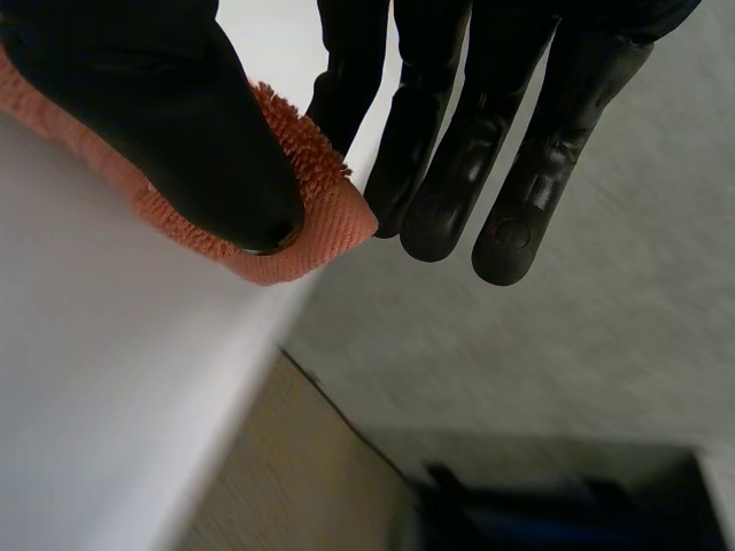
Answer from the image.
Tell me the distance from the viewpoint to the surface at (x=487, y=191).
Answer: 72.4 cm
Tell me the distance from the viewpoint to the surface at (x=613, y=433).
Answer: 98.2 cm
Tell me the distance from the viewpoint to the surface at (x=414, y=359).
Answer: 101.9 cm
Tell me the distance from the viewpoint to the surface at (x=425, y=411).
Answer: 112.9 cm
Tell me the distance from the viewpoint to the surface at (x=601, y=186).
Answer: 67.0 cm
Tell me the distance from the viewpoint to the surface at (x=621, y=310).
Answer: 79.1 cm
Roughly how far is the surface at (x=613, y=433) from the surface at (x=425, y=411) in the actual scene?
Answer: 42.0 cm
